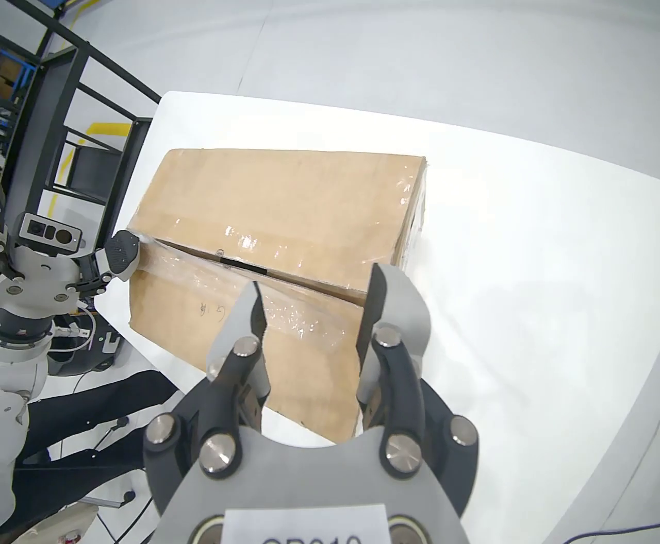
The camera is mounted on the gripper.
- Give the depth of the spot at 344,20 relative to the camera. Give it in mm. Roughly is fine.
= 999
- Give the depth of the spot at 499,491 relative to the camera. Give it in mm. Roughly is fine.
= 277
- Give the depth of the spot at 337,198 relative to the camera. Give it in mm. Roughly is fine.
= 202
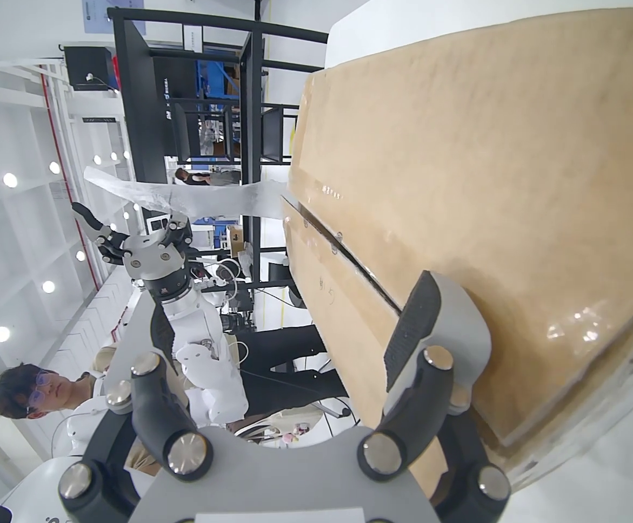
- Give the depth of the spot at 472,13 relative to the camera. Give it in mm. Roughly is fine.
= 254
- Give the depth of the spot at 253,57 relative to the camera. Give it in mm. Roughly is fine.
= 666
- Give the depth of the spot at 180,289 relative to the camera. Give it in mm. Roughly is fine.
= 357
